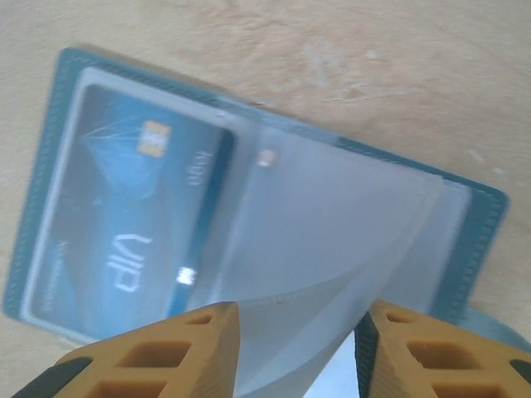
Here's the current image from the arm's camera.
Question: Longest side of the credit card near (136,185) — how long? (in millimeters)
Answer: About 91 millimeters.

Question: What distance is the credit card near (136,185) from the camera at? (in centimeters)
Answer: About 12.7 centimeters.

